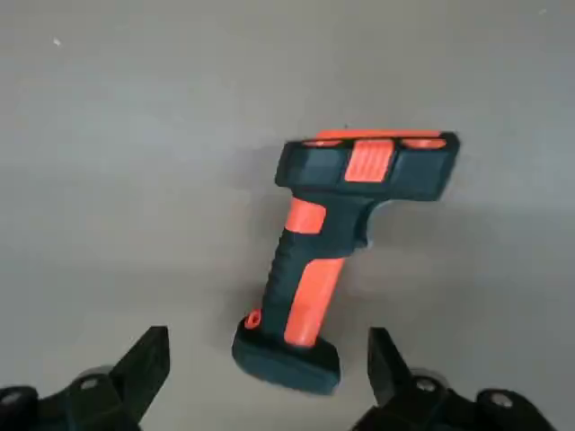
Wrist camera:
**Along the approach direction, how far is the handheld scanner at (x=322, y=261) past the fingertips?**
0.062 metres ahead.

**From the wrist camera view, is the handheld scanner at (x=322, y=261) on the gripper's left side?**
nope

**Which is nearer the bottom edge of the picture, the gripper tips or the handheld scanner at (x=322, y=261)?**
The gripper tips are closer to the bottom edge than the handheld scanner at (x=322, y=261).

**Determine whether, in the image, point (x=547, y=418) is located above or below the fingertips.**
In the image, point (x=547, y=418) is below the fingertips.

